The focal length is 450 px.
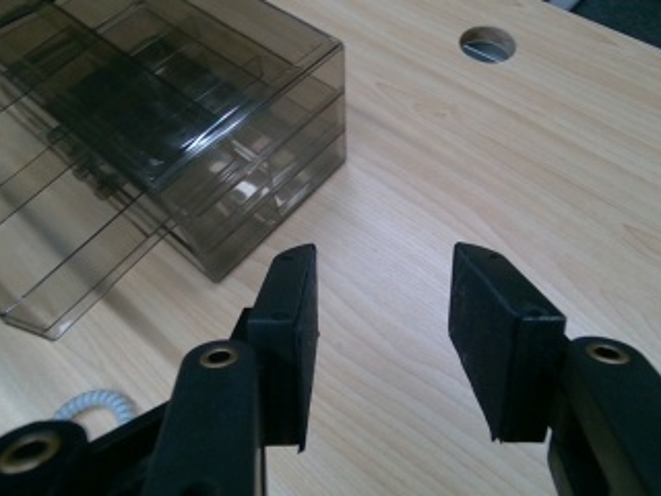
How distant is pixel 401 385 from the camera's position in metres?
0.262

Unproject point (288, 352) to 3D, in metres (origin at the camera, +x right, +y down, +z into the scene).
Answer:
(-0.007, 0.017, 0.073)

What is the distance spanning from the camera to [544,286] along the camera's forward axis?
0.938ft

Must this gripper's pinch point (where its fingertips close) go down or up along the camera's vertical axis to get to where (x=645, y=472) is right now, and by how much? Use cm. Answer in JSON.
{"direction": "down", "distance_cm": 1.7}

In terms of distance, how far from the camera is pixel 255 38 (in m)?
0.294

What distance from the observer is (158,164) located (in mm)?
214

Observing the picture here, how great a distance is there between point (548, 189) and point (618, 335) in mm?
112

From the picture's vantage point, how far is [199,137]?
0.222 metres

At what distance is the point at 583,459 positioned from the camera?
0.206 ft

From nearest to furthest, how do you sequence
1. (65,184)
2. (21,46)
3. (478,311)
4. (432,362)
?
(478,311)
(432,362)
(21,46)
(65,184)

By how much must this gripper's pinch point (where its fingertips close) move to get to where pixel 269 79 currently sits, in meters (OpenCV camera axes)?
(-0.045, -0.096, 0.129)

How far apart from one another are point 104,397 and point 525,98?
1.225 ft

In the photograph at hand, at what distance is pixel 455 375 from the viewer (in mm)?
263

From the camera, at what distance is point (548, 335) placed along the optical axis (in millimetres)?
69

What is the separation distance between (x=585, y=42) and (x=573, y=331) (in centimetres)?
27.8

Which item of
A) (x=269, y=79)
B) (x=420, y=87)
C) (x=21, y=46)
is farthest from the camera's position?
(x=420, y=87)

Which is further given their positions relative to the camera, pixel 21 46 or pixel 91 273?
pixel 21 46

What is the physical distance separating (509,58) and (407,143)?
13.4cm

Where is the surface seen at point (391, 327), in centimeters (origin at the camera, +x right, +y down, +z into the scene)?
(3.8, 4.9, 27.9)

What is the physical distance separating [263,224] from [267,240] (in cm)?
1.8

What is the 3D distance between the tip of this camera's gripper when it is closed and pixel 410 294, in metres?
0.182

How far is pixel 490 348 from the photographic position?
3.11 inches

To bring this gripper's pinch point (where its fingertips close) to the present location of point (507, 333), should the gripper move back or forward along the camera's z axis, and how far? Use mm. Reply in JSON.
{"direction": "back", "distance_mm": 40}

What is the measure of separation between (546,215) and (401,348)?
143 millimetres

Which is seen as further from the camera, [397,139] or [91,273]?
[397,139]

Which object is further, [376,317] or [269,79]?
[376,317]

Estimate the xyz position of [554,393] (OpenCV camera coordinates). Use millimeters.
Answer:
(37, 24, 72)
